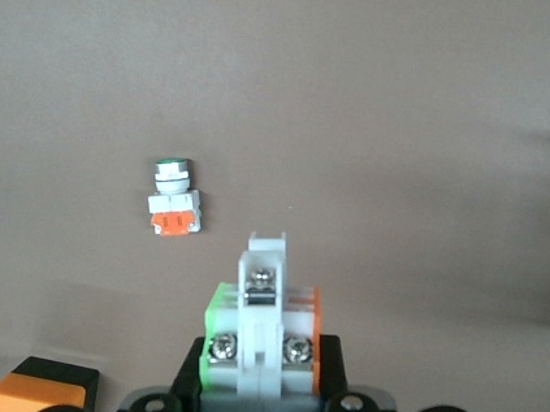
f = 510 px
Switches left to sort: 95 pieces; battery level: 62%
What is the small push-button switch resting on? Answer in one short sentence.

It is resting on a plain brownish-grey surface.

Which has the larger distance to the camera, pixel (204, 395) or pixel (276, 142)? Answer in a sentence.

Ranking pixel (204, 395) and pixel (276, 142) by depth, the farther comes out as pixel (276, 142).

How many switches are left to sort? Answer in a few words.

95 pieces

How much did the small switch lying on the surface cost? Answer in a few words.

Can't tell from the photo

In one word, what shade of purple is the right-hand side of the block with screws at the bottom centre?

Orange

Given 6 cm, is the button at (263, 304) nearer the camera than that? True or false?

false

